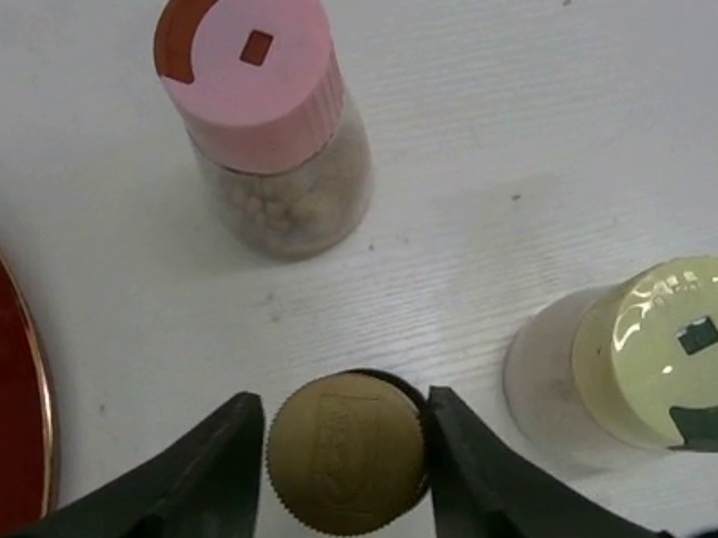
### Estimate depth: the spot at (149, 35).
Estimated at 30.9cm.

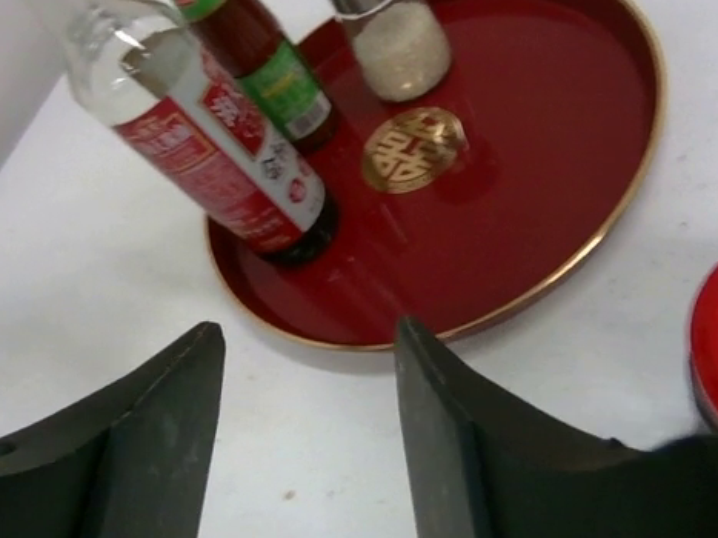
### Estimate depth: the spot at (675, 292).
Estimated at 28.9cm.

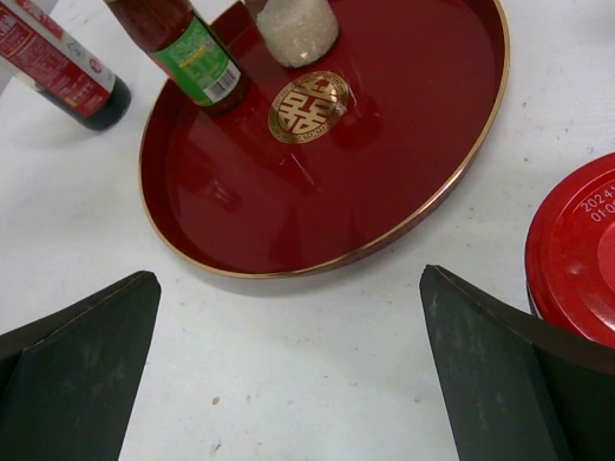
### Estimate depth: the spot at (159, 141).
Estimated at 41.6cm.

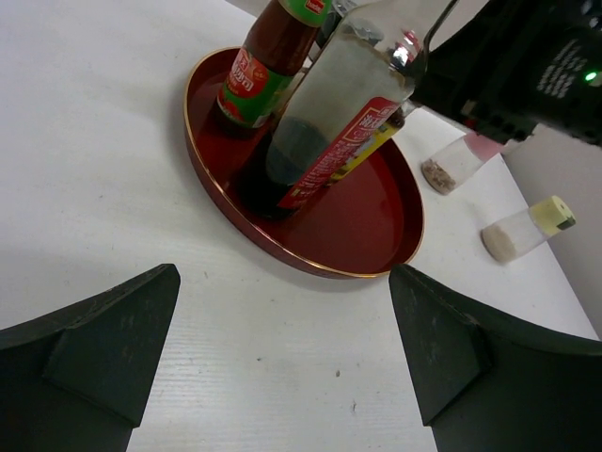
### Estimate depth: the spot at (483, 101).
Estimated at 23.6cm.

